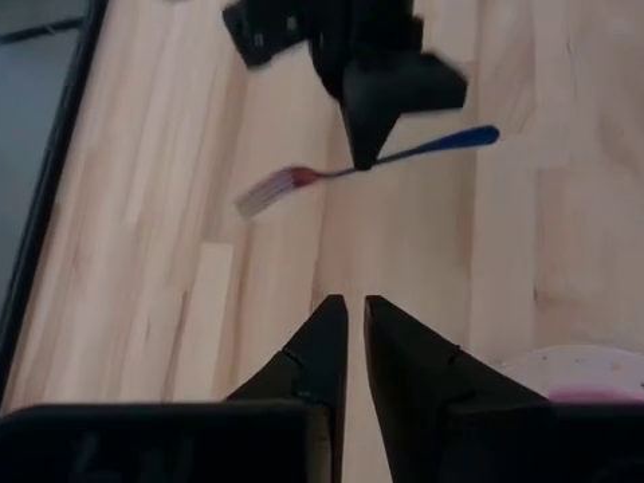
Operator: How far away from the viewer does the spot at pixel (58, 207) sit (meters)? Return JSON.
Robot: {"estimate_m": 0.562}
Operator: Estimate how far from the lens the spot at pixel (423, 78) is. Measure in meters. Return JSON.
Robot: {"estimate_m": 0.199}
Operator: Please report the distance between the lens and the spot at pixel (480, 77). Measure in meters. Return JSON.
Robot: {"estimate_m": 0.402}
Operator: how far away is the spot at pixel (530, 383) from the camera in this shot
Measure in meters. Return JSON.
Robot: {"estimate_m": 0.324}
